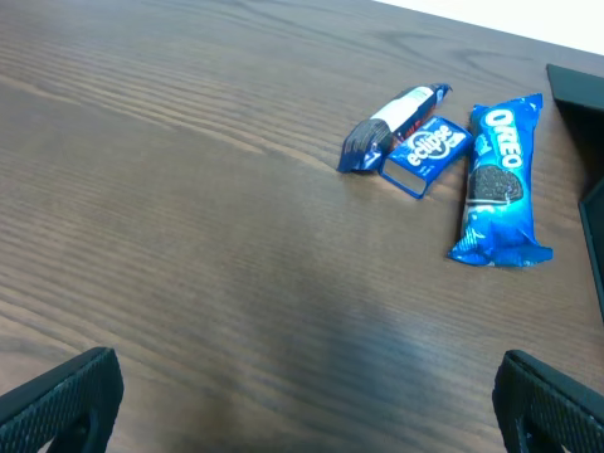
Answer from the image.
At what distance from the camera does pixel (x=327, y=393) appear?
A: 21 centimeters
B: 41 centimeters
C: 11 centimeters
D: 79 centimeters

A

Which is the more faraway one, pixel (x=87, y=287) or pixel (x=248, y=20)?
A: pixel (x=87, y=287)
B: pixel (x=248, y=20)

B

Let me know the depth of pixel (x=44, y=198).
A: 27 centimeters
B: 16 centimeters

A

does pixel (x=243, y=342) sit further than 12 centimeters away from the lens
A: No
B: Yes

B

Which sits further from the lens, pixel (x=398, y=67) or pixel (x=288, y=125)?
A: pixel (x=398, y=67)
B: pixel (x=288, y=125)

A

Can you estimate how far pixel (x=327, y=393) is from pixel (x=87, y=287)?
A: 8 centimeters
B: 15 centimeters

B

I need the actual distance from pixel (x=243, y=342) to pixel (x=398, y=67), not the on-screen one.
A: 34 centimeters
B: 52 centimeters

A

